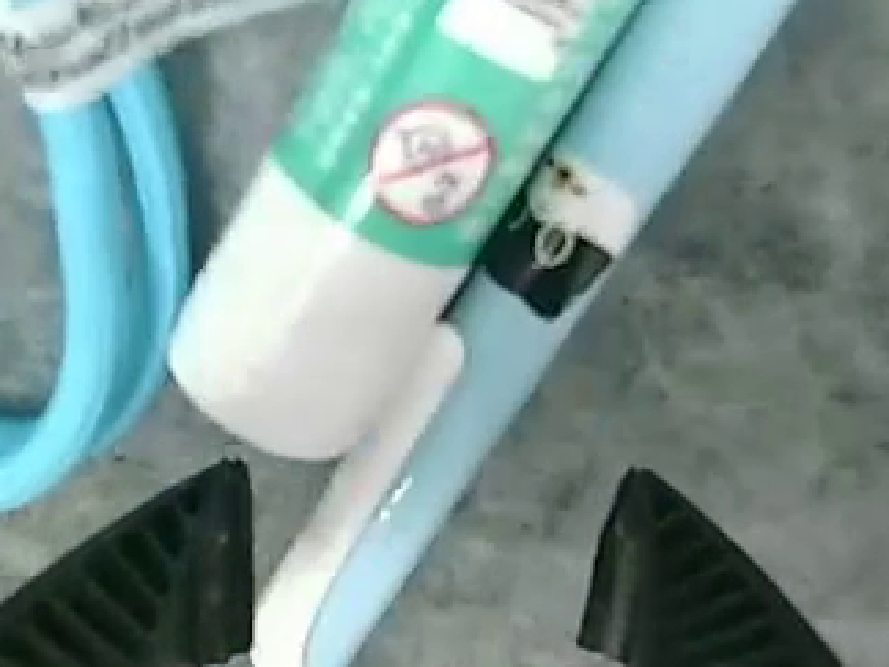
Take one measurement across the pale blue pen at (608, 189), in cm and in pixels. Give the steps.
Real span ~ 1.0 cm
Edges: (553, 152), (645, 213)
Span in the image = sqrt((645 - 553)**2 + (213 - 152)**2) = 110 px
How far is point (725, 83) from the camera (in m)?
0.108
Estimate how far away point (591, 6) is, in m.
0.099
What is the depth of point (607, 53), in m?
0.107
